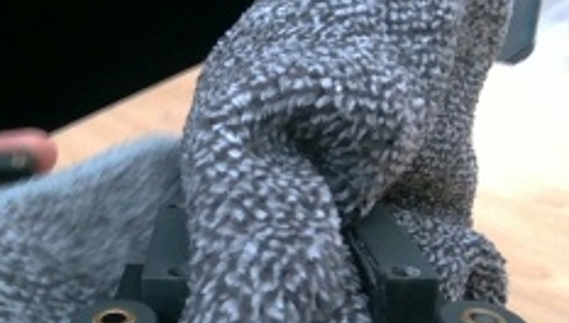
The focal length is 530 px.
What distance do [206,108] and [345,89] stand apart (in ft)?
0.069

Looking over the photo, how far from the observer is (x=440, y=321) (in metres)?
0.074

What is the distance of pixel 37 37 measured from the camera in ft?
2.684

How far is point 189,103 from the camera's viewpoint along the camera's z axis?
1.716 feet

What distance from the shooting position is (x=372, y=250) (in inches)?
3.16

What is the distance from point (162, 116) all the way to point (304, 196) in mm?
451

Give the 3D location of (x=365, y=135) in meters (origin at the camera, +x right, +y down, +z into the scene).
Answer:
(0.011, -0.004, 0.080)

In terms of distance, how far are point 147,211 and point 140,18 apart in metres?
0.943

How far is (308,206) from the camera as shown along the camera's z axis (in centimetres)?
7.6

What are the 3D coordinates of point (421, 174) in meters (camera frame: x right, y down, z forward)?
(0.025, 0.003, 0.101)

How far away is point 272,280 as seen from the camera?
0.067 metres

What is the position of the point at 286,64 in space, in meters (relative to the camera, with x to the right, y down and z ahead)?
(0.000, -0.014, 0.081)

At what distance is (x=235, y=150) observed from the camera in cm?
7.7

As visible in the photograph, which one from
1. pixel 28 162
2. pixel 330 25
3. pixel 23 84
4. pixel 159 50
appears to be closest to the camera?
pixel 330 25

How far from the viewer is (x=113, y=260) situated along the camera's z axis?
0.316 feet

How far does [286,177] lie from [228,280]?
0.018 meters

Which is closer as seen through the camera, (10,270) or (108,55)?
(10,270)

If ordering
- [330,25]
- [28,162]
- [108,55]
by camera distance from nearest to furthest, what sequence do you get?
[330,25] < [28,162] < [108,55]

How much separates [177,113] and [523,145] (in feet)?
0.967

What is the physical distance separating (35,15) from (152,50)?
0.826 ft

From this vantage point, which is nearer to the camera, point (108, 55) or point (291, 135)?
point (291, 135)

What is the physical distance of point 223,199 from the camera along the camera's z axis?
0.073 metres

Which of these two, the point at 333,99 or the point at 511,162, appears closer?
the point at 333,99
